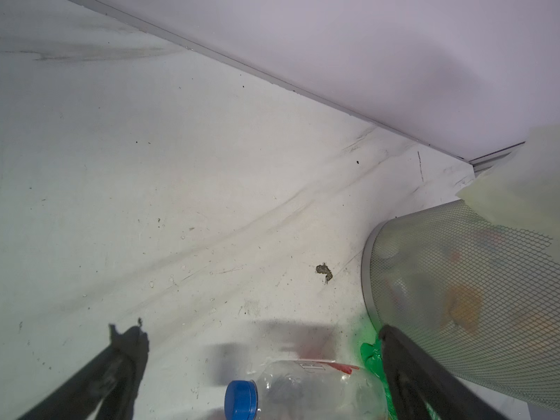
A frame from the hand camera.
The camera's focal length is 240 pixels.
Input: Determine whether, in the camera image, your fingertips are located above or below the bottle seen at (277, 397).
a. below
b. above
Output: b
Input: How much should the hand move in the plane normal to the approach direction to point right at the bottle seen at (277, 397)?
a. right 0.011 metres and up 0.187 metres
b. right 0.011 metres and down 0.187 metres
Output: b
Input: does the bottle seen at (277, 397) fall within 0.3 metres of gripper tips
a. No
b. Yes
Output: b
